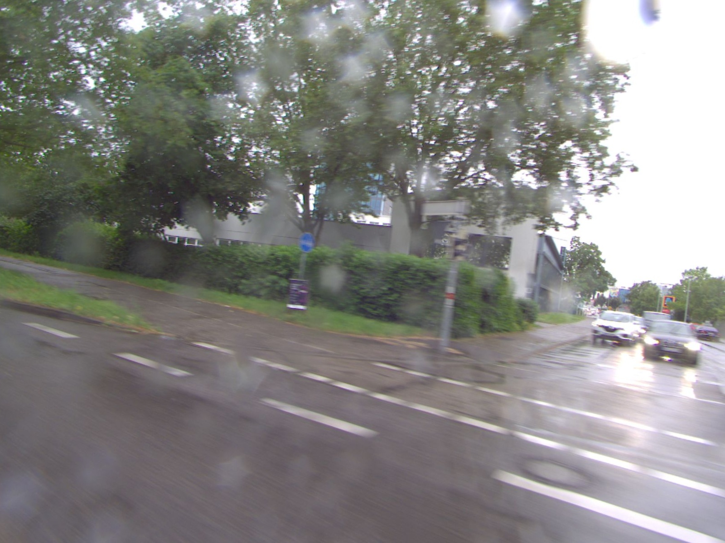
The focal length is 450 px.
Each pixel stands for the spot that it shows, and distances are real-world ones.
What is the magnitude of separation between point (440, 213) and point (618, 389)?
5.86 metres

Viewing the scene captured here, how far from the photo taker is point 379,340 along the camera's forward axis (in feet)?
39.4

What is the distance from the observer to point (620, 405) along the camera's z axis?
7353 millimetres

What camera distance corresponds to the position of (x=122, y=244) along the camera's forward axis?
27.3 m

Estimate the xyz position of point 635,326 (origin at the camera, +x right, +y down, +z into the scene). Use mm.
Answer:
(13842, 2692, 22002)

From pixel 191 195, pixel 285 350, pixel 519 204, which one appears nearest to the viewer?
pixel 285 350

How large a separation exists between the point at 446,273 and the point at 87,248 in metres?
25.1

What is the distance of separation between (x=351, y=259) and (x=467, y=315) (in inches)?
183

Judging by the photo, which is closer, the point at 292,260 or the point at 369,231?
the point at 292,260

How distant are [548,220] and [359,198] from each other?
1167cm

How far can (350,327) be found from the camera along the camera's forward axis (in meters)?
12.8

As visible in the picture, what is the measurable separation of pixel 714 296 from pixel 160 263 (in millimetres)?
85303

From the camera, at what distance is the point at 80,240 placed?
31.1 meters

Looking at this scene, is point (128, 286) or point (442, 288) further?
point (128, 286)

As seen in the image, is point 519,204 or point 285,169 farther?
point 519,204

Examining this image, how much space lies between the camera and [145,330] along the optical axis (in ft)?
31.4

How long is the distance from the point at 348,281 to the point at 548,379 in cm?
860

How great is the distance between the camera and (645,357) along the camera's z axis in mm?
16383

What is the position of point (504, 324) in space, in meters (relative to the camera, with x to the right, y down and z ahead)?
(6.18, 2.21, 19.15)

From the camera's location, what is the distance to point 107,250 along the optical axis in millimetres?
28525

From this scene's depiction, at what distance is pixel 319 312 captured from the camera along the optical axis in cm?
1362

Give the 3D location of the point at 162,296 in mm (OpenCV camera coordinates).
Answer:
(-6956, 840, 15925)

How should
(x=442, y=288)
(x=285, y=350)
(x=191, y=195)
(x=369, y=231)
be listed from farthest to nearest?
(x=369, y=231) → (x=191, y=195) → (x=442, y=288) → (x=285, y=350)
